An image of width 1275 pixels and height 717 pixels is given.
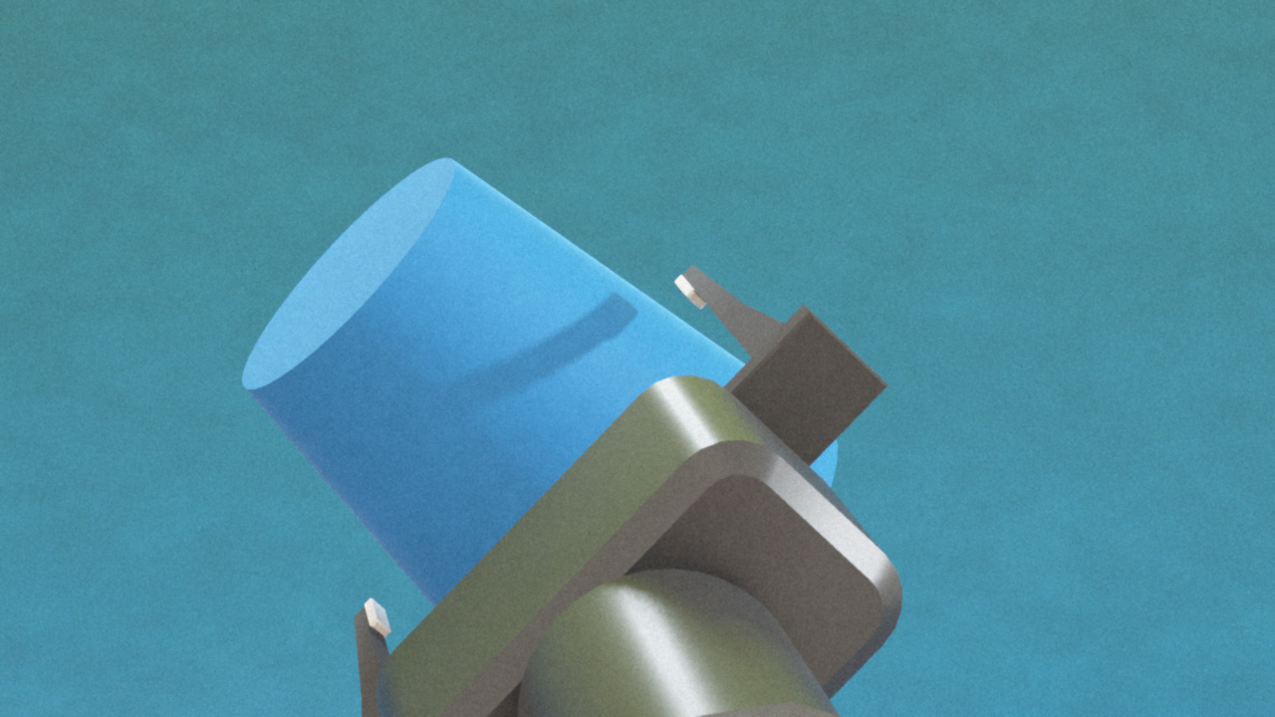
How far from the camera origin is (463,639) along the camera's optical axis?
1.650 feet

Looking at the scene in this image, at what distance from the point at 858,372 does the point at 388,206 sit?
0.147 metres

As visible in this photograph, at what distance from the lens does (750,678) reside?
17.03 inches

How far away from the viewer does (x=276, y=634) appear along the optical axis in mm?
2279

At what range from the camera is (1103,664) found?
89.11 inches

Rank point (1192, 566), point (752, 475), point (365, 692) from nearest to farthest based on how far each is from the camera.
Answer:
point (752, 475), point (365, 692), point (1192, 566)

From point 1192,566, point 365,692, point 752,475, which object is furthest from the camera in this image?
point 1192,566

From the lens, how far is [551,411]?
60.7 cm

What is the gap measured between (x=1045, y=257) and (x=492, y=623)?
2.172 meters

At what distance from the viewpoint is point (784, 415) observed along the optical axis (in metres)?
0.533

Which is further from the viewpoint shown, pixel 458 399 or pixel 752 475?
pixel 458 399

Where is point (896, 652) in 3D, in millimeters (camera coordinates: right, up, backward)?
(191, -216, -2271)

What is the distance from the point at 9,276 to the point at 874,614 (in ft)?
7.180

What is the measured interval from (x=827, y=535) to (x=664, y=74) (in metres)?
2.370

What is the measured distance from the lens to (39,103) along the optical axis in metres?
2.795

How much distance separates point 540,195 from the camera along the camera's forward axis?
106.09 inches

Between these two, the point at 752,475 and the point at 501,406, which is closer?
the point at 752,475

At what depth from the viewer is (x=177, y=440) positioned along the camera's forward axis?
8.018 ft

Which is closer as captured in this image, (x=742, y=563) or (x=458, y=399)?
(x=742, y=563)

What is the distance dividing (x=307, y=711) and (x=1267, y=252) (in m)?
0.947

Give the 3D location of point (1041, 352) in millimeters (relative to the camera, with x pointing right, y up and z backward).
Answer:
(331, 5, -2537)

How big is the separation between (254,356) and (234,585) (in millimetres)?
1701

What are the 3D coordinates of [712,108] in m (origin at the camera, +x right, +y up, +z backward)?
(0.068, 0.227, -2.798)
